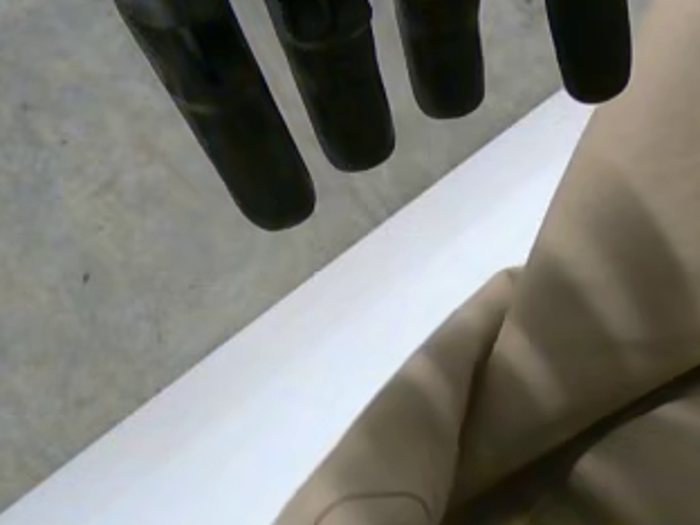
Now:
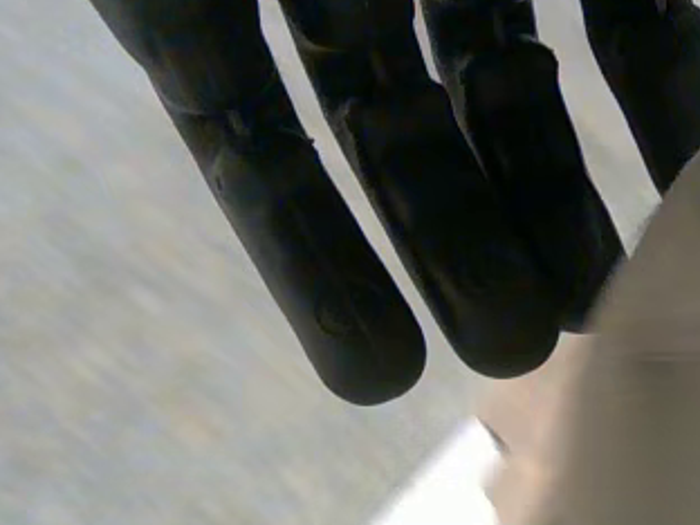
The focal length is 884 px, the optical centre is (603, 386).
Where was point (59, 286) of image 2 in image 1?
out of view
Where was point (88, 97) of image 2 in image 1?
out of view
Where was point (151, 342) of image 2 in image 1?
out of view
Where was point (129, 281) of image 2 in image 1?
out of view
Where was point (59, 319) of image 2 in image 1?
out of view
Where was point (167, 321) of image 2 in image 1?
out of view
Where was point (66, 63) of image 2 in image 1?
out of view
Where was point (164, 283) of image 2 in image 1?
out of view
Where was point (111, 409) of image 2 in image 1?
out of view
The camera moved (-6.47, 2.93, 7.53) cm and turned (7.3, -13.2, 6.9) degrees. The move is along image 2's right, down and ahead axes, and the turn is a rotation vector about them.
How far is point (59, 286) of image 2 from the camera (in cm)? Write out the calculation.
Same point in image 1: out of view, so can't triangulate
Depth by eye ~ 57.6 cm
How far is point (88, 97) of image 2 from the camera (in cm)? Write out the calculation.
Same point in image 1: out of view, so can't triangulate
Depth by eye ~ 57.1 cm
